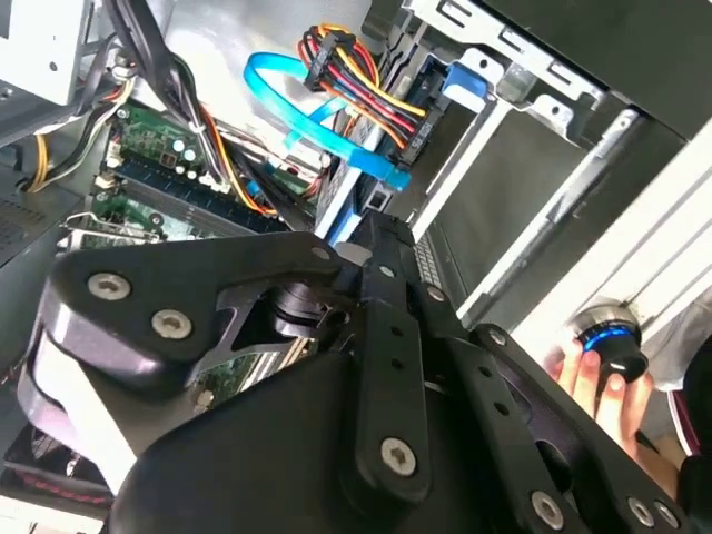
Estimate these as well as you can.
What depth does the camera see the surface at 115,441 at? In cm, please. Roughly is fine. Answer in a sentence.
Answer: The depth of the surface at 115,441 is 6 centimetres.
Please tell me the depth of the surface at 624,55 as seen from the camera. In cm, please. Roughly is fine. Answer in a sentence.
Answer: The surface at 624,55 sits 15 centimetres from the camera.
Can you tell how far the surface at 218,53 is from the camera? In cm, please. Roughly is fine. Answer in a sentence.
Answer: From where the picture was taken, the surface at 218,53 is about 31 centimetres away.
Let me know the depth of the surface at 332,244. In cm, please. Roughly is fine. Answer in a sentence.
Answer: The distance between the lens and the surface at 332,244 is 22 centimetres.
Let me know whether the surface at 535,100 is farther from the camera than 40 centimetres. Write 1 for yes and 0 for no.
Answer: 0
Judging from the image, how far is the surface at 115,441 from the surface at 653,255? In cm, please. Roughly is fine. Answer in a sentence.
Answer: Taking depth into account, the surface at 115,441 and the surface at 653,255 are 46 centimetres apart.
